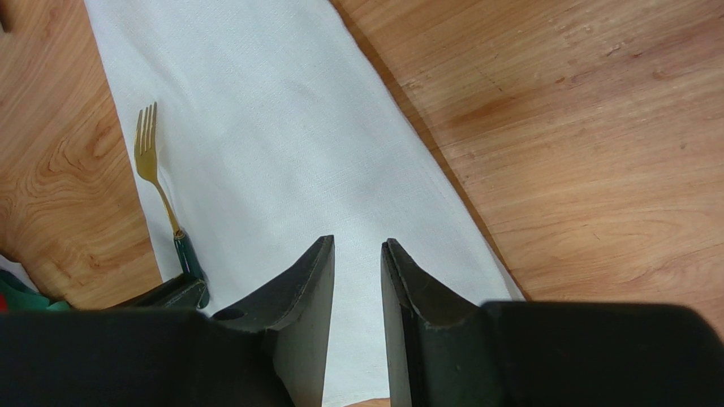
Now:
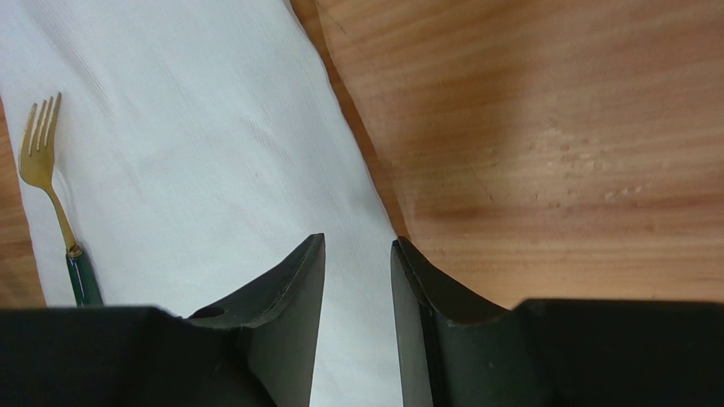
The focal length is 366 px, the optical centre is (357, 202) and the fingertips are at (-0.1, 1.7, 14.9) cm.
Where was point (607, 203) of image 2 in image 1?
[607, 62]
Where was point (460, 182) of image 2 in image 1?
[470, 83]
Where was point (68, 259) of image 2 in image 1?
[176, 242]
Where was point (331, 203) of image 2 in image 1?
[368, 134]
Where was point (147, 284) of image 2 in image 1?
[236, 253]
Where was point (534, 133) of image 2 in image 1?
[522, 16]
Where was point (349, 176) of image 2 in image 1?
[377, 104]
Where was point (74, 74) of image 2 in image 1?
[163, 81]
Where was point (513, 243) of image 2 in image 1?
[532, 128]
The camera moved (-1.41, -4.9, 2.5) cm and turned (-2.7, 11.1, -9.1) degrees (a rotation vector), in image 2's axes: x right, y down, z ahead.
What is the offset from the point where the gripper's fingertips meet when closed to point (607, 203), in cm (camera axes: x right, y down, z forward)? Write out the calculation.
In image 1: (607, 62)
Lens distortion: small
Corrected for the turn = (607, 62) rotated by (2.7, -11.1, 9.1) degrees = (535, 91)
Shift in y = 91 - 203 = -112 px
Pixels from centre = 91 - 202 = -111 px
Depth = (focal length * move down - pixels from centre * move ahead) / shift = (366 * (-4.9) - (-111) * 2.5) / (-112) = (-1793.4 - (-277.5)) / (-112) = -1515.9 / (-112) = 13.5 cm
Right of the camera ~ 9.4 cm
Down from the camera ~ 0.0 cm
From the fingertips = (right, down, depth) - fingertips = (9.4, 0.0, 13.5) - (-0.1, 1.7, 14.9) = (9.5, -1.7, -1.4) cm
Would the fingertips close on that exact spot? no
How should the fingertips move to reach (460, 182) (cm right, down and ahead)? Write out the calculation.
In image 1: (470, 83)
Lens distortion: small
Corrected for the turn = (470, 83) rotated by (2.7, -11.1, 9.1) degrees = (415, 83)
Shift in y = 83 - 182 = -99 px
Pixels from centre = 83 - 202 = -119 px
Depth = (focal length * move down - pixels from centre * move ahead) / shift = (366 * (-4.9) - (-119) * 2.5) / (-99) = (-1793.4 - (-297.5)) / (-99) = -1495.9 / (-99) = 15.1 cm
Right of the camera = (x - centre x) * depth / focal length = (460 - 357) * 15.1 / 366 = 4.2 cm
Down from the camera = (y - centre y) * depth / focal length = (182 - 202) * 15.1 / 366 = -0.8 cm
From the fingertips = (right, down, depth) - fingertips = (4.2, -0.8, 15.1) - (-0.1, 1.7, 14.9) = (4.3, -2.5, 0.2) cm
Would the fingertips close on that exact spot? no
